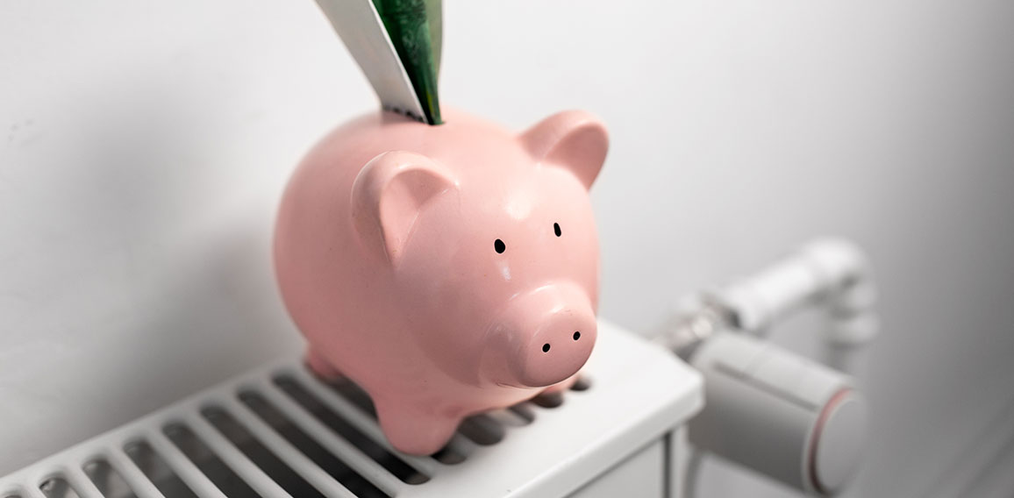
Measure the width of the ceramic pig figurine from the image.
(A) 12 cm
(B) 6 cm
A
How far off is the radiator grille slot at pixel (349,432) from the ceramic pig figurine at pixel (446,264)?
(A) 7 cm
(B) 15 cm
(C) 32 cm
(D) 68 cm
B
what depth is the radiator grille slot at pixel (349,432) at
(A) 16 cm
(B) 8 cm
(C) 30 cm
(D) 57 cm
D
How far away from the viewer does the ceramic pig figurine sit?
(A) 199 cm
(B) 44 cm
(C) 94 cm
B
